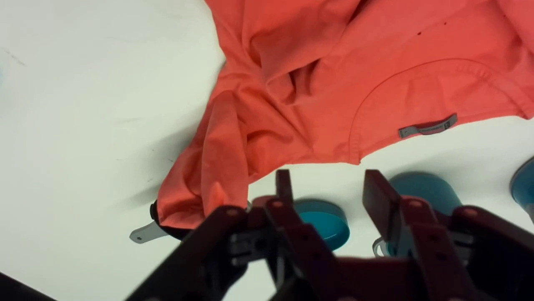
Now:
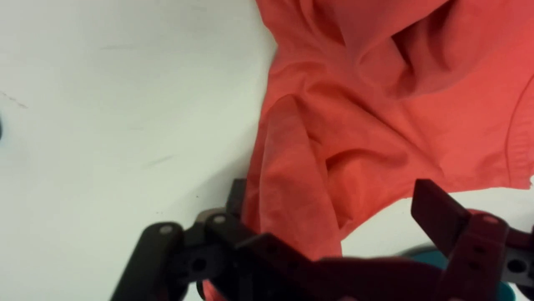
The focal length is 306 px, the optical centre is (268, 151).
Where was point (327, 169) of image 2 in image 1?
[247, 140]
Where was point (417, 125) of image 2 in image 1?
[301, 120]
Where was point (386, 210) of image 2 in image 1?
hidden
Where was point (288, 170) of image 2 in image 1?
[222, 137]
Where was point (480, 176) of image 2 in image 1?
[335, 155]
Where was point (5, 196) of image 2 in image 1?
out of view
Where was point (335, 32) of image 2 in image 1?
[259, 61]
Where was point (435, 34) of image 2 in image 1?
[309, 75]
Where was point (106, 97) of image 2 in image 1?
[96, 69]
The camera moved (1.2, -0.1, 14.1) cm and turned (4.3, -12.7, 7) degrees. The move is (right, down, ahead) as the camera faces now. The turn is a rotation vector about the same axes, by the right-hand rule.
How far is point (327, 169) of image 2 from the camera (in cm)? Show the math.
Same point in image 1: (247, 140)
Lens distortion: small
Without the rotation = (247, 140) rotated by (-4.3, 12.7, -7) degrees = (315, 162)
Parallax in x = 315 - 327 = -12 px
Pixels from centre = 315 - 268 = 47 px
Depth = (focal length * move right - pixels from centre * move ahead) / parallax = (306 * 1.2 - 47 * 14.1) / (-12) = (367.2 - 662.7) / (-12) = -295.5 / (-12) = 24.6 cm
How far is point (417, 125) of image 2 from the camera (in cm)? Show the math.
Same point in image 1: (301, 120)
Lens distortion: small
Without the rotation = (301, 120) rotated by (-4.3, 12.7, -7) degrees = (369, 134)
Parallax in x = 369 - 417 = -48 px
Pixels from centre = 369 - 268 = 101 px
Depth = (focal length * move right - pixels from centre * move ahead) / parallax = (306 * 1.2 - 101 * 14.1) / (-48) = (367.2 - 1424.1) / (-48) = -1056.9 / (-48) = 22.0 cm
